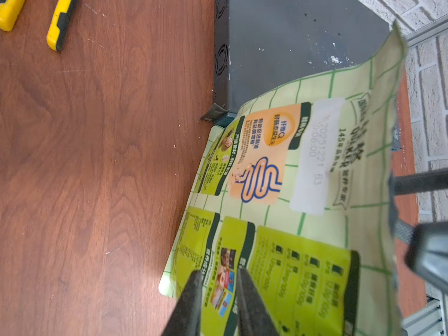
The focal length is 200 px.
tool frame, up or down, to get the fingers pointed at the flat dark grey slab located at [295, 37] Up
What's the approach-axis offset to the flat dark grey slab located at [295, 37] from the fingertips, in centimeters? Approx. 29.7 centimeters
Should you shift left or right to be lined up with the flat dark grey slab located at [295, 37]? Right
